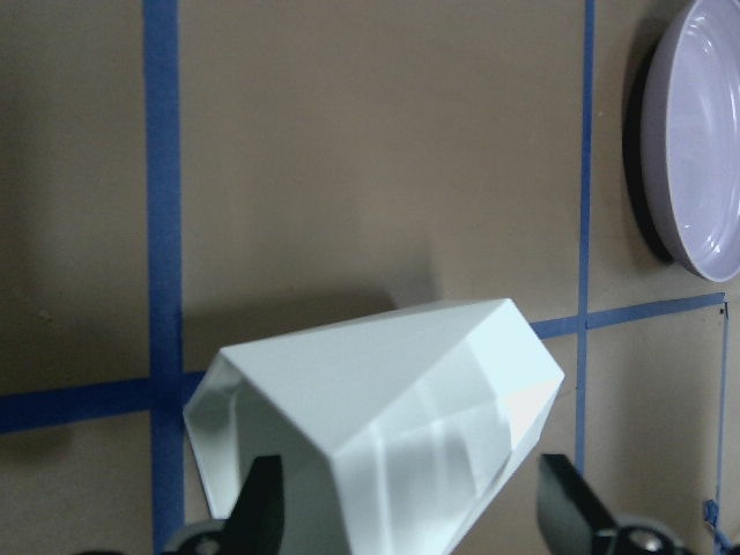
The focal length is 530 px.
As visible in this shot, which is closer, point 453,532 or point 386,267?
point 453,532

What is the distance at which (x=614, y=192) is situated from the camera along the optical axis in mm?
328

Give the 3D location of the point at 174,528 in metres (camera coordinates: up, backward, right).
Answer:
(-0.078, -0.164, -0.062)

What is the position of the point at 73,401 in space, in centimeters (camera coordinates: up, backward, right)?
(-3.4, -14.5, -8.2)

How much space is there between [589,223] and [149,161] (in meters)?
0.25

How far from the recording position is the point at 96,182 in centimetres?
14.6

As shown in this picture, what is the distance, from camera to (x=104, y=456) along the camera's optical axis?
150 mm

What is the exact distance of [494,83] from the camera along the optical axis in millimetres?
251

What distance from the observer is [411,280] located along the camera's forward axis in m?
0.22

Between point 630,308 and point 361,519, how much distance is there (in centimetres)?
28.9

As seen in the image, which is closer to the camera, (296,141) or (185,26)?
(185,26)

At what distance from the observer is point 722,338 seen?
460 millimetres

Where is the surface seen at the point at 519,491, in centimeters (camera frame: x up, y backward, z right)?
(-11.3, -27.9, 7.6)

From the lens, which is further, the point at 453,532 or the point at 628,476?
the point at 628,476

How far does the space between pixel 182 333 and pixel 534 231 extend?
0.19 meters

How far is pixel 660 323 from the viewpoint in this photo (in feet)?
1.24

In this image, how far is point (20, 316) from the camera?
0.14 m

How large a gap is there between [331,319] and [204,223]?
0.193 ft

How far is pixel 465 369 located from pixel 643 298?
10.17 inches

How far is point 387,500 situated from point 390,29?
17.2 cm

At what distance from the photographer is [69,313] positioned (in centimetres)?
14.3

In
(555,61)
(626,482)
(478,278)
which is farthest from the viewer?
(626,482)

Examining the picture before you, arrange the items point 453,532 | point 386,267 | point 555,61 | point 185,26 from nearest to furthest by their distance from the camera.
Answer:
1. point 453,532
2. point 185,26
3. point 386,267
4. point 555,61
